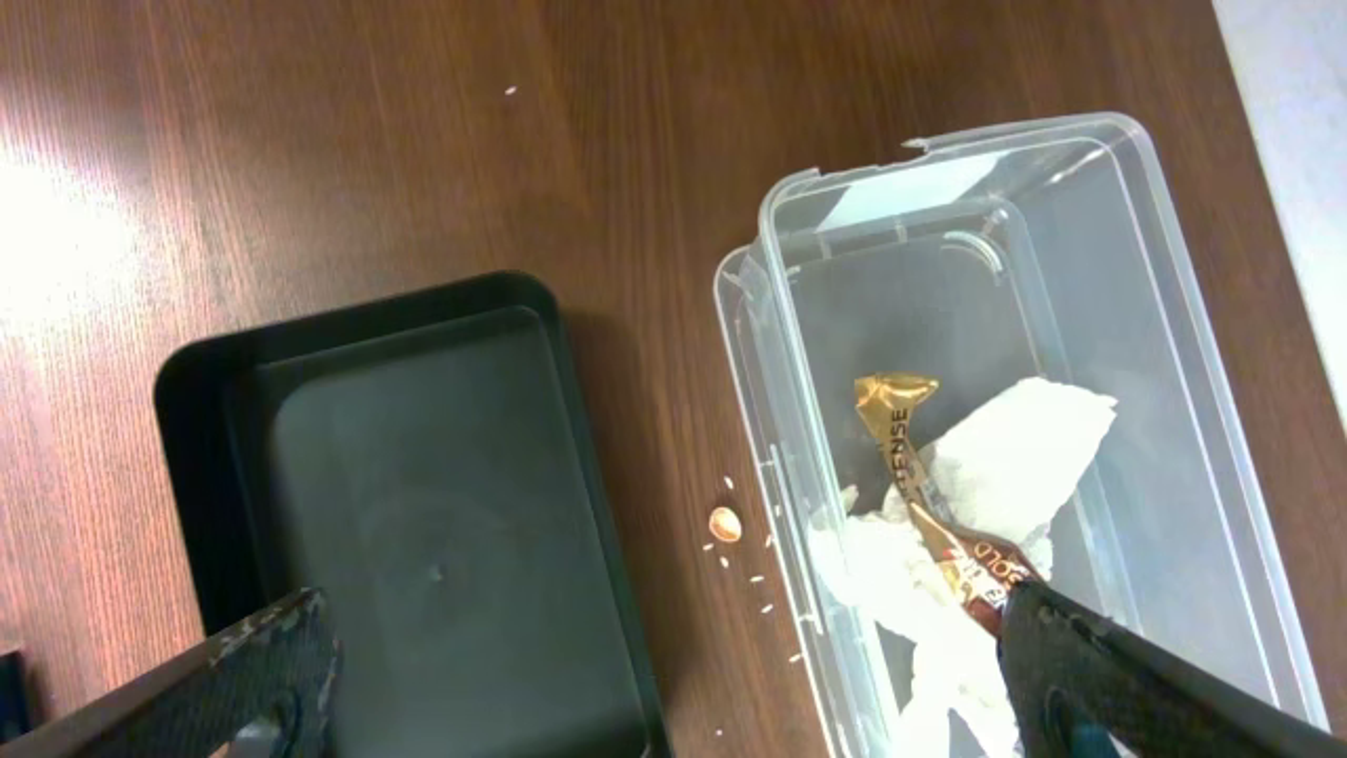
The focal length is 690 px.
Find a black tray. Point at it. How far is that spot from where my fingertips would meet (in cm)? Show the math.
Where the fingertips would meet: at (669, 623), depth ≈ 9.5 cm
Black tray: at (375, 430), depth ≈ 35.2 cm
Forward = object depth - fingertip depth = 35.2 - 9.5 = 25.7 cm
Right of the fingertips ≈ -15.4 cm
Down from the fingertips ≈ -0.8 cm
Straight-line distance = sqrt(forward^2 + right^2 + down^2) = sqrt(25.7^2 + (-15.4)^2 + (-0.8)^2) = 30.0 cm
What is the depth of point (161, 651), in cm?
33.2
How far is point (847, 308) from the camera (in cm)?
39.3
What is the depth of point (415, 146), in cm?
37.1
